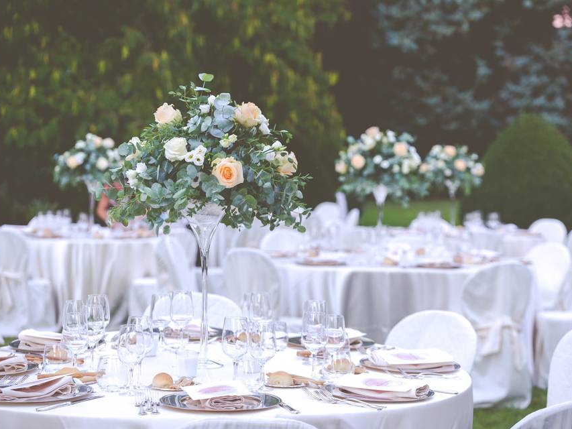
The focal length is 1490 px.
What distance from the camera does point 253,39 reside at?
24827 mm

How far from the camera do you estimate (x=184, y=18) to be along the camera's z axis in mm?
22074

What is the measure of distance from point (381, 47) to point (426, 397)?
118ft

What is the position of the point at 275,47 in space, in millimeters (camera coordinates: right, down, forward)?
(-185, -2876, 25673)

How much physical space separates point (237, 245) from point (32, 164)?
951 cm

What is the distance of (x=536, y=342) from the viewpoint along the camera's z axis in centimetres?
1122

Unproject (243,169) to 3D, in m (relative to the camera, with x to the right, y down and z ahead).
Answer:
(-0.16, -0.16, 5.38)

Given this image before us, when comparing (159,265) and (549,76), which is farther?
(549,76)

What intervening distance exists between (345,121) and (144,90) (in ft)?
69.7

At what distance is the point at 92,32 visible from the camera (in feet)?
72.2

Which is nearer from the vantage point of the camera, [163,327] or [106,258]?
[163,327]

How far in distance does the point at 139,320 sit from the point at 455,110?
3571 centimetres

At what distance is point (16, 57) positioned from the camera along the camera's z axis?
21060 millimetres

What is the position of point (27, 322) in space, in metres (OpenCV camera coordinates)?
(-2.43, 1.01, 13.95)

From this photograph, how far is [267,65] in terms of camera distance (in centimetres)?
2473

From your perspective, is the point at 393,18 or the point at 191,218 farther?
the point at 393,18

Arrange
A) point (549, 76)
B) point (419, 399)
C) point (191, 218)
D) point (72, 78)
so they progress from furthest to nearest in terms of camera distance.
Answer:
1. point (549, 76)
2. point (72, 78)
3. point (191, 218)
4. point (419, 399)

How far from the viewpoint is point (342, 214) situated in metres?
24.4

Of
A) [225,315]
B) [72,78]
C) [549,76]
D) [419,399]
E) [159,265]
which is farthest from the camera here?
[549,76]

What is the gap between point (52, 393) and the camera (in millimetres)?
4666

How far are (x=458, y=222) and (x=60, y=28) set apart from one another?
484 inches

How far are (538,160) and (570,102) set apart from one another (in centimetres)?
1268

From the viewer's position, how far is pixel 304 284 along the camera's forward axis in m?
11.1
